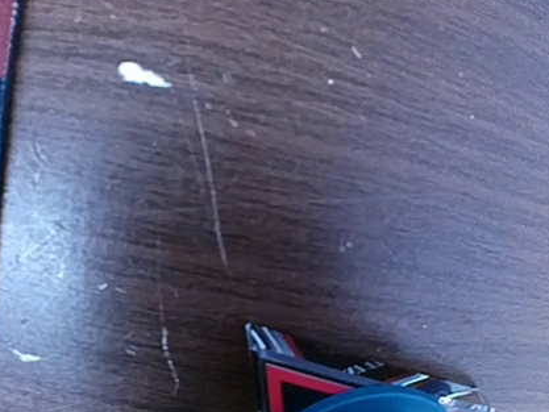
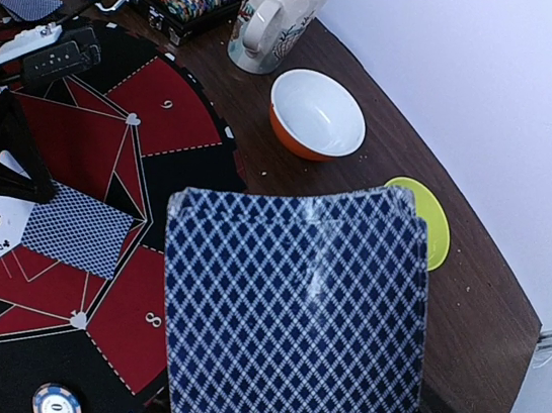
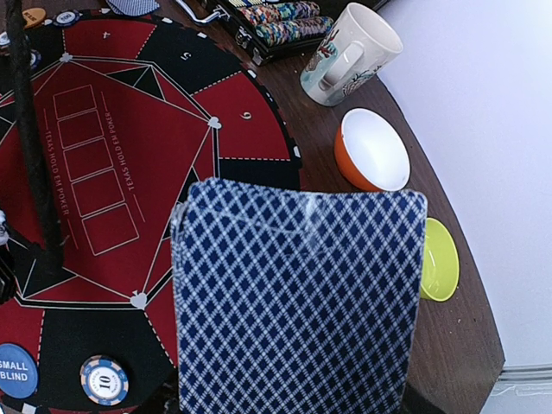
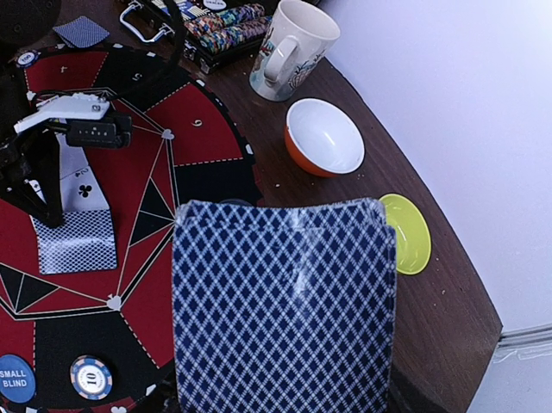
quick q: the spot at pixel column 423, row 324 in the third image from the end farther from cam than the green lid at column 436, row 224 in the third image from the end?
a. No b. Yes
a
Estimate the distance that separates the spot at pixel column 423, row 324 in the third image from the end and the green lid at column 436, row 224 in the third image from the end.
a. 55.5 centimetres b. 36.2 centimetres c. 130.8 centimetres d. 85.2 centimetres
b
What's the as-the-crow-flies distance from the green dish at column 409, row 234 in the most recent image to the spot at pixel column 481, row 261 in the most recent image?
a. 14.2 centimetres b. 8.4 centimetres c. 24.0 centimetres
c
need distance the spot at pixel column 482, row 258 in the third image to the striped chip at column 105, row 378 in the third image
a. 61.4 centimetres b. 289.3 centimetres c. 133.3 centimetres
a
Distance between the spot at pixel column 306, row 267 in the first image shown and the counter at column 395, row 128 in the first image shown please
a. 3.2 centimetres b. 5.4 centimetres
a
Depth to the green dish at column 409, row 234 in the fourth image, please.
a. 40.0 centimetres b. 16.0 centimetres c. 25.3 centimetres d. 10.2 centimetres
a
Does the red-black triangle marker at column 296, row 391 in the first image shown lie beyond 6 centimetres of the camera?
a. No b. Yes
b
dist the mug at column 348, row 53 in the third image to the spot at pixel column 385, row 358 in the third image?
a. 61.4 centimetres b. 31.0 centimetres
b
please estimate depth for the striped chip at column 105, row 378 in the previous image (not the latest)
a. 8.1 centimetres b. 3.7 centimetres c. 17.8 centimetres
c
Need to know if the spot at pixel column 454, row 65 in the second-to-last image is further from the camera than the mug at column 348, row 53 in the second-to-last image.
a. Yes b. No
a
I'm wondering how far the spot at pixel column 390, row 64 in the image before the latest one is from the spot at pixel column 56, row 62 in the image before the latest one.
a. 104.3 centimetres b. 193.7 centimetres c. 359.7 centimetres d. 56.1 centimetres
d
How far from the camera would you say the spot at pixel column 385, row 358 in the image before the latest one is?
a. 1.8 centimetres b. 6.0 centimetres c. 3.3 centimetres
b
